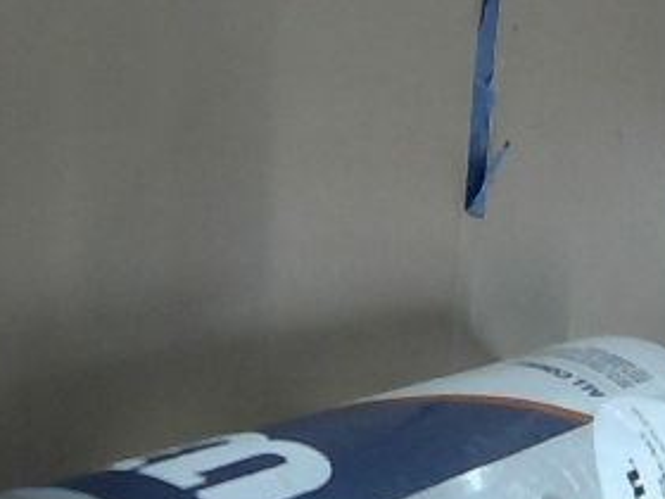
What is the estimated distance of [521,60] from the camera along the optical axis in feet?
1.08

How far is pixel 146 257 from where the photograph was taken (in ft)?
0.70

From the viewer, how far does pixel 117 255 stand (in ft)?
0.68

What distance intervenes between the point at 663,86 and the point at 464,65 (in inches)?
5.46

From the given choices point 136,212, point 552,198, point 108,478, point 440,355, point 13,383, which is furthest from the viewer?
point 552,198

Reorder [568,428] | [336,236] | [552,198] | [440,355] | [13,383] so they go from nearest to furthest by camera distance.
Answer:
[13,383]
[568,428]
[336,236]
[440,355]
[552,198]

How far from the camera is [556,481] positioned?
21.7 cm

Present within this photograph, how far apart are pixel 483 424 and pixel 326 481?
49 mm

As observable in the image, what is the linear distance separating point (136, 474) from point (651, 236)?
11.36 inches

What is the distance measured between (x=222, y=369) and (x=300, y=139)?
0.183 ft

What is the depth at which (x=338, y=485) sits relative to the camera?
17.9cm

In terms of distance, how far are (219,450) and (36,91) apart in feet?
0.23

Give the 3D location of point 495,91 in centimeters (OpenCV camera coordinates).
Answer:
(4.6, -4.4, 31.7)

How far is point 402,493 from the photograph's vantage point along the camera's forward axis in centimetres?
18.7

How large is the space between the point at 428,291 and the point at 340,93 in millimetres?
64

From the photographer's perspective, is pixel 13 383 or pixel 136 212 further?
pixel 136 212

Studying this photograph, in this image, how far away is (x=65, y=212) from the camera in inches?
7.76

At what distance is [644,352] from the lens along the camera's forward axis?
0.957 feet

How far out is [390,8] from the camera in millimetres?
274

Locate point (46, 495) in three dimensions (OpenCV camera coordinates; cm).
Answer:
(-4.2, 3.6, 15.9)

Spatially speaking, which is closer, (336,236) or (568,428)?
(568,428)

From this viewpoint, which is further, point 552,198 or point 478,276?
point 552,198

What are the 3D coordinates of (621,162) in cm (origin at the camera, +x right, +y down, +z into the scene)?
(9.9, -3.0, 38.9)
